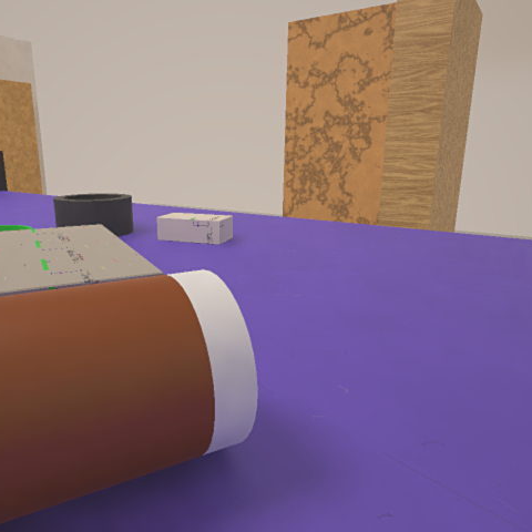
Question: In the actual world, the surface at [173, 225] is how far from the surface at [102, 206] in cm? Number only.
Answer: 9.5

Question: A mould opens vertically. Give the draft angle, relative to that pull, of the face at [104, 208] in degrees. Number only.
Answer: 0

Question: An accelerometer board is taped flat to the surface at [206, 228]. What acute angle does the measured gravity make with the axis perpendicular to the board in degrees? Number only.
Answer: 90

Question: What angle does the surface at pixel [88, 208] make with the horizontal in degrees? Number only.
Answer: 90

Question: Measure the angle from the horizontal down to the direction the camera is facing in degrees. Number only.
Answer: 15

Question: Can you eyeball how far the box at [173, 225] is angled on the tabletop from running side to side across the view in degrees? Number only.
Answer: 16

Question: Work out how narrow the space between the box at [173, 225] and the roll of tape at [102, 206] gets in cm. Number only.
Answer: 5.7

